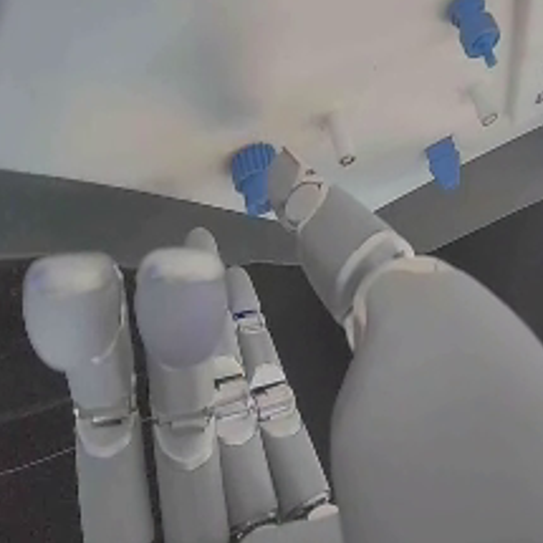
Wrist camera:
For point (486, 51) versus point (251, 132), the deeper object is point (251, 132).
A string stretched from point (251, 132) to point (407, 167) would measure 0.130 m.
In the real scene, point (430, 31) and point (486, 51) are separated by 0.023 m, point to point.
Point (332, 44) and point (200, 213) are 0.110 m apart.
